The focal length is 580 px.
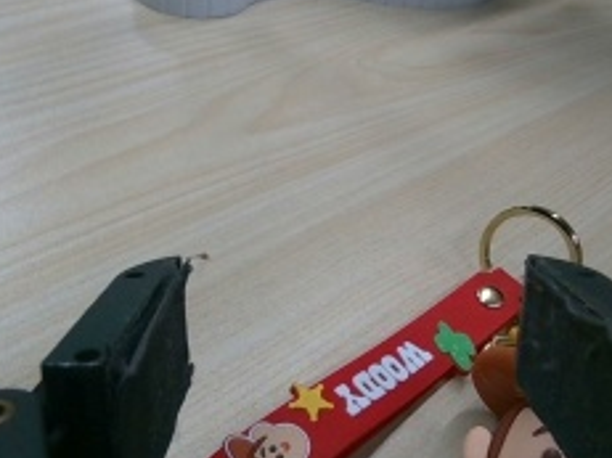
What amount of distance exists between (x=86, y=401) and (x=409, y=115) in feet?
0.667

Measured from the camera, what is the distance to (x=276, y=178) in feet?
0.661

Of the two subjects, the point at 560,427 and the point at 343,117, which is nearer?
the point at 560,427

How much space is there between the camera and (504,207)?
208 millimetres

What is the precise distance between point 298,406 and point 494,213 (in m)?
0.114

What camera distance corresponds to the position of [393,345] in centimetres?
15.0

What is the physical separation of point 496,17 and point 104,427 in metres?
0.328

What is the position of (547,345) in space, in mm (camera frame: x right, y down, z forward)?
(37, 18, 88)

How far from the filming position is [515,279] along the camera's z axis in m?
0.183

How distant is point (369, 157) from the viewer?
0.218 meters

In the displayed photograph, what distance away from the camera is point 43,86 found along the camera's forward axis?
0.222m

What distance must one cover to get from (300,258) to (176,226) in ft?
0.131

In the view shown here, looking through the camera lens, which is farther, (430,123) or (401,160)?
(430,123)

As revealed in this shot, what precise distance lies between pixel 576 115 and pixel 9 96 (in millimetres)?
238

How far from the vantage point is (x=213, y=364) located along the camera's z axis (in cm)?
14.6

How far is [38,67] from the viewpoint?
230mm

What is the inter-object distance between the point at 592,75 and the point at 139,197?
0.777 feet

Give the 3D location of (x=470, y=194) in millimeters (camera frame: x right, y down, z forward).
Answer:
(60, -12, 210)

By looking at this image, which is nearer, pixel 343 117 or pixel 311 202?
pixel 311 202

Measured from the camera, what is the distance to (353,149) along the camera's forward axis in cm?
22.0

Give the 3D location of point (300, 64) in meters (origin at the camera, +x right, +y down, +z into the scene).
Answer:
(-0.002, -0.073, 0.260)

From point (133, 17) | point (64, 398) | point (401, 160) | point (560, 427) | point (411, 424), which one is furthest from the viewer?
point (133, 17)

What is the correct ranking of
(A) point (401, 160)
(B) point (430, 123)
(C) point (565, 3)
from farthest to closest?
(C) point (565, 3) → (B) point (430, 123) → (A) point (401, 160)
